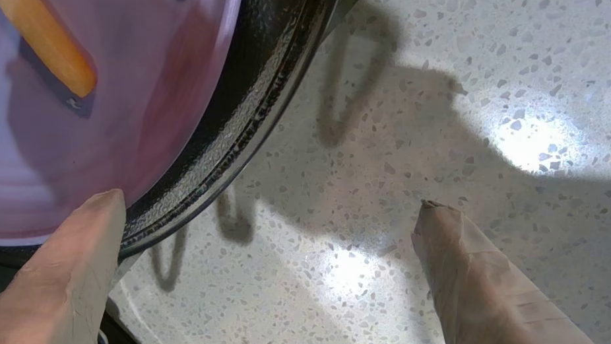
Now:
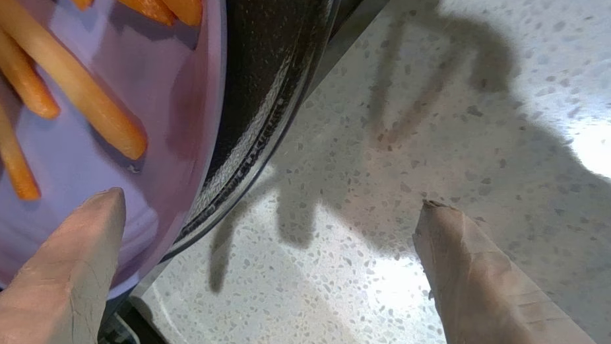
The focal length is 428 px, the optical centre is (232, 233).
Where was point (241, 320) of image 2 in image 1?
[217, 312]
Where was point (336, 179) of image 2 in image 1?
[319, 162]
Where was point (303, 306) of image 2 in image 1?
[283, 294]
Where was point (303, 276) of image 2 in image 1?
[283, 263]
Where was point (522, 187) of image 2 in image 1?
[504, 166]
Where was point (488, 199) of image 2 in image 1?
[471, 179]
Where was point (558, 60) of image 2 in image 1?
[541, 38]
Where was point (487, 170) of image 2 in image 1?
[471, 149]
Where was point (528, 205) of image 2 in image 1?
[509, 184]
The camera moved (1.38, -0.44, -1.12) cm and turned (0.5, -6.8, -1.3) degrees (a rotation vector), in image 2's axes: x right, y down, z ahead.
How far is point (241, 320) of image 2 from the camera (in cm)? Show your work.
Match in image 1: (217, 312)
Lens distortion: small
Without the rotation = (217, 312) rotated by (-0.5, 6.8, 1.3) degrees = (266, 316)
Disparity in x = 266 - 241 = 25 px
Pixels from centre = 266 - 232 = 34 px
Depth = (focal length * move right - pixels from centre * move ahead) / disparity = (428 * 1.38 - 34 * (-1.12)) / 25 = (590.64 - (-38.08)) / 25 = 628.72 / 25 = 25.1 cm
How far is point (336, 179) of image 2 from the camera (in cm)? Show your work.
Match in image 1: (319, 162)
Lens distortion: small
Without the rotation = (319, 162) rotated by (-0.5, 6.8, 1.3) degrees = (375, 166)
Disparity in x = 375 - 336 = 39 px
Pixels from centre = 375 - 232 = 143 px
Depth = (focal length * move right - pixels from centre * move ahead) / disparity = (428 * 1.38 - 143 * (-1.12)) / 39 = (590.64 - (-160.16)) / 39 = 750.8 / 39 = 19.3 cm
